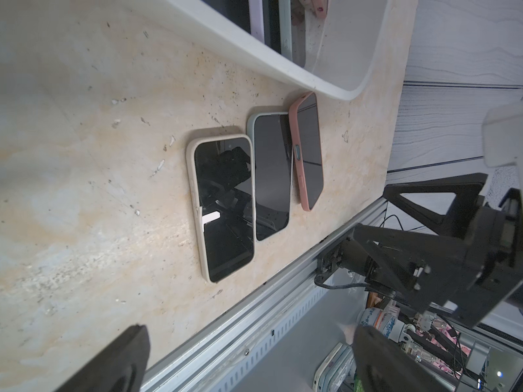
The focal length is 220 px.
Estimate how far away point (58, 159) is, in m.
0.141
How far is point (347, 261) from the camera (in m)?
0.469
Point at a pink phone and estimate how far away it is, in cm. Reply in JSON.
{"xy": [303, 110], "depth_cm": 28.7}
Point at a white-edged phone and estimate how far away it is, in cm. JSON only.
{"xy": [220, 164], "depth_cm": 21.6}
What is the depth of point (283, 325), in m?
0.396
